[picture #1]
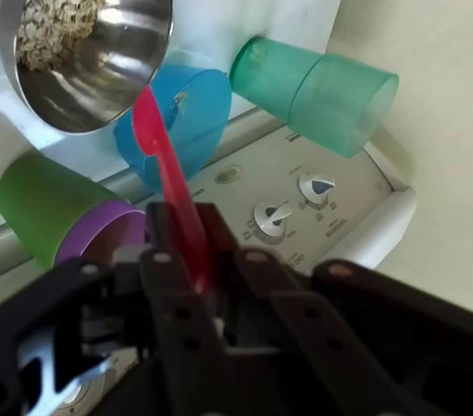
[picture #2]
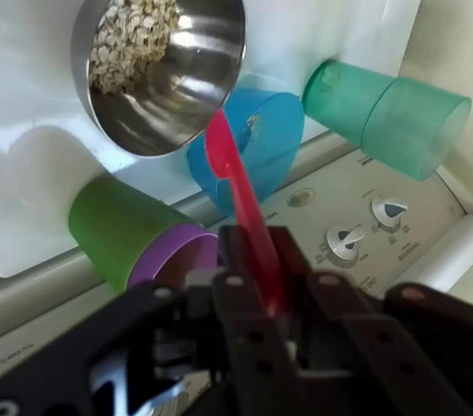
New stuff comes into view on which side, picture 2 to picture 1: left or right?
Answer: right
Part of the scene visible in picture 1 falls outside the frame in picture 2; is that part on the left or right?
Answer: right
